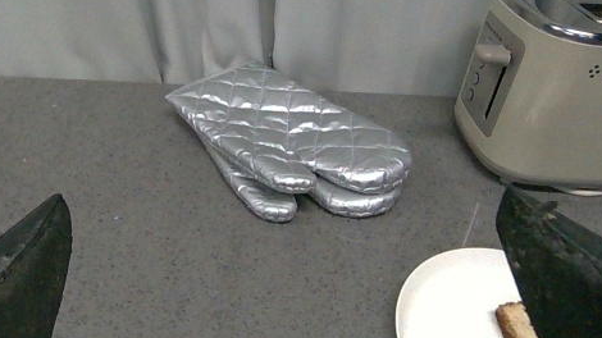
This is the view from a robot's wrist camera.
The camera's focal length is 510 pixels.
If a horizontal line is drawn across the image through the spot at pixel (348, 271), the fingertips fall above it.
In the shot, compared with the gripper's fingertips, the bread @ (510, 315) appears lower.
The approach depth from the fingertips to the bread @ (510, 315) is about 7.1 in.
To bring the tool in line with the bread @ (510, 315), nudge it right.
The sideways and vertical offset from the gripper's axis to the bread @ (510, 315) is 8.1 in to the right and 10.4 in down.
